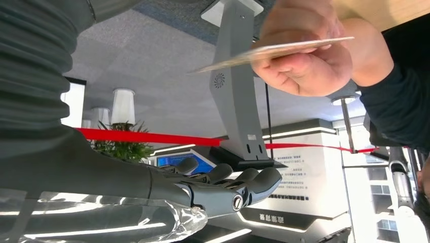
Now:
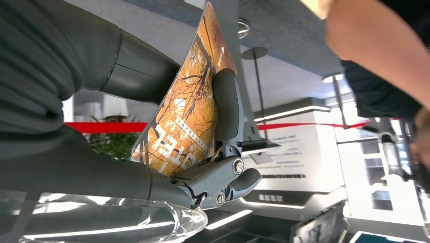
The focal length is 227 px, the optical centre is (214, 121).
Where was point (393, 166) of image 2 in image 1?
[404, 197]
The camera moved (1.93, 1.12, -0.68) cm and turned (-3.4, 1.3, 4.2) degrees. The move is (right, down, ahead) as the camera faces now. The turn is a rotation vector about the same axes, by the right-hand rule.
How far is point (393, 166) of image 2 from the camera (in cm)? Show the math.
Match in image 1: (404, 197)
Lens distortion: small
With the camera's turn undone = (404, 197) rotated by (3.4, -1.3, -4.2) degrees = (397, 168)
Shift in x = 397 - 393 = 4 px, too small to triangulate
Depth ≈ 156.4 cm
